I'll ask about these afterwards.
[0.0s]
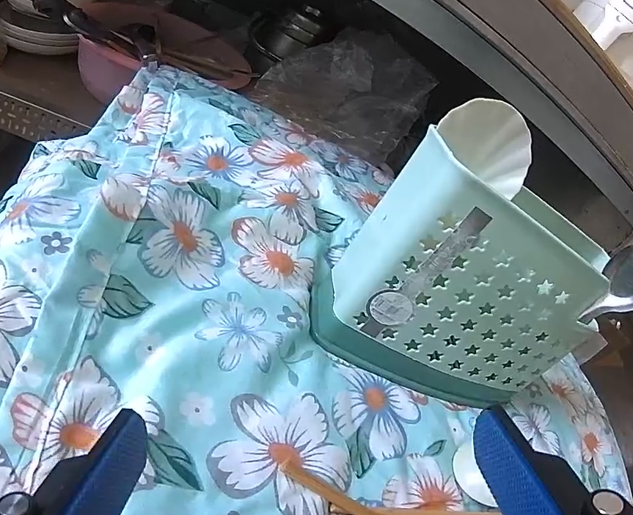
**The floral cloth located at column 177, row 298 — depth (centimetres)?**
23.2 centimeters.

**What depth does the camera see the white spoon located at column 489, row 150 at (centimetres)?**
24.9 centimeters.

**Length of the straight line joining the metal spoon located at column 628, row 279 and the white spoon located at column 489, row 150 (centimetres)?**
15.1 centimeters.

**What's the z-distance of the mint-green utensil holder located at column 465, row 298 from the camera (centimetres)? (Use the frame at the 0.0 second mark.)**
24.8 centimeters.

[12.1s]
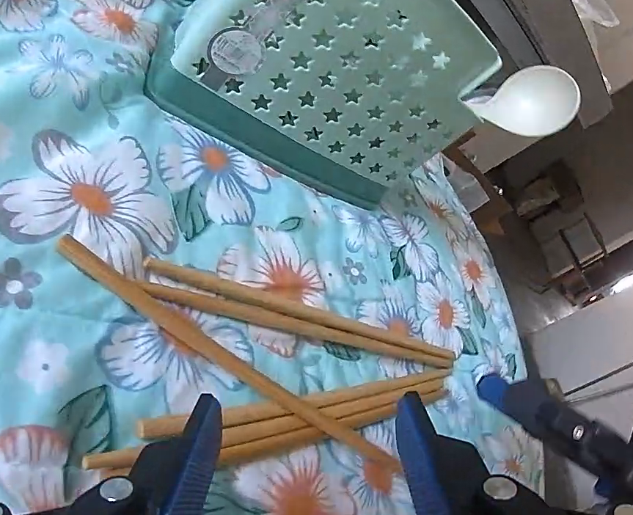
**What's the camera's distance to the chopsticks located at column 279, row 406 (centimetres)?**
17.7 centimeters.

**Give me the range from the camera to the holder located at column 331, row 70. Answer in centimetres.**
21.7 centimeters.

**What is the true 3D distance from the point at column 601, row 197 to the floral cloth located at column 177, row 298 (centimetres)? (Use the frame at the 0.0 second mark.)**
59.2 centimeters.

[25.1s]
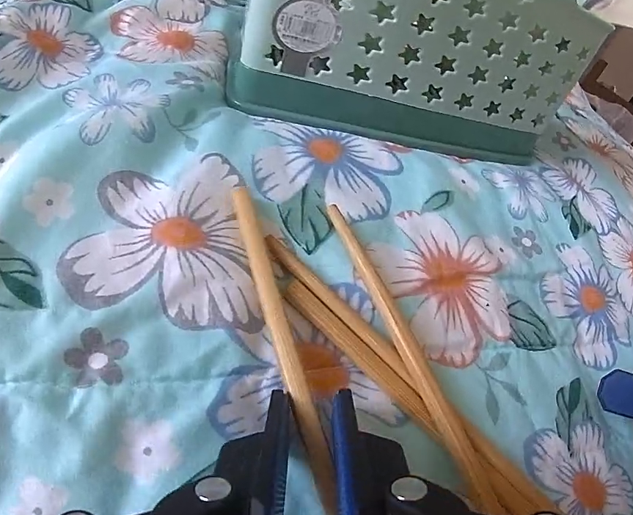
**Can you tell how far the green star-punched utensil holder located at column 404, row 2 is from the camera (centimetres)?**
16.2 centimeters.

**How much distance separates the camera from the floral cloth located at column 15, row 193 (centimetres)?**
12.9 centimeters.

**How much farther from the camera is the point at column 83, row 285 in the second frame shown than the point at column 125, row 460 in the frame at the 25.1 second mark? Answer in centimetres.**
4.1 centimeters.

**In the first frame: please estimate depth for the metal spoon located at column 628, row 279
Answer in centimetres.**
27.4 centimeters.

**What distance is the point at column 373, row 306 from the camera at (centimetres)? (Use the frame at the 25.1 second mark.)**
15.2 centimeters.

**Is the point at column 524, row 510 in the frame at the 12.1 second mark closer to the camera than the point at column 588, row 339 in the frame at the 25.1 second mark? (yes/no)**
Yes.

